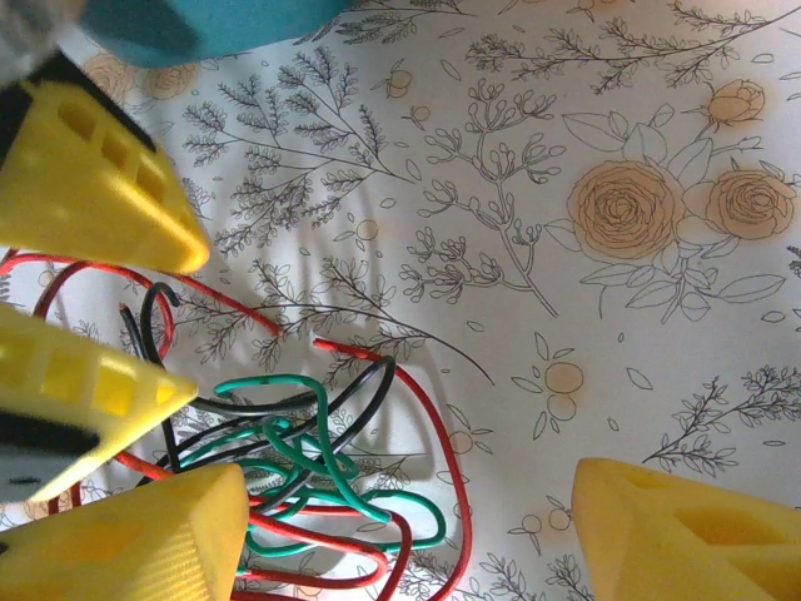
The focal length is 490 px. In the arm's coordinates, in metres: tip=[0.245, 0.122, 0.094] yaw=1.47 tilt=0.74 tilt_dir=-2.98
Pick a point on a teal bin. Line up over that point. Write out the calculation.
Teal bin: at (152, 34)
Spot straight below the gripper: (463, 462)
Error right in the image ≈ -0.124 m
Error up in the image ≈ 0.182 m
Image right, in the arm's axes = (cos(yaw), sin(yaw)) = (cos(1.47), sin(1.47)) = (0.101, 0.995)
Image up, in the arm's axes = (-sin(yaw), cos(yaw)) = (-0.995, 0.101)
Move = error right × image right + error up × image up = -0.124 × (0.101, 0.995) + 0.182 × (-0.995, 0.101) = (-0.194, -0.105) m
Goal = tip + move = (0.245, 0.122) + (-0.194, -0.105) = (0.051, 0.017) m
Length of the move = √((-0.194)² + (-0.105)²) = 0.221 m
Lined up before moving (within 0.02 m)? 0.221 ≥ 0.02, so no
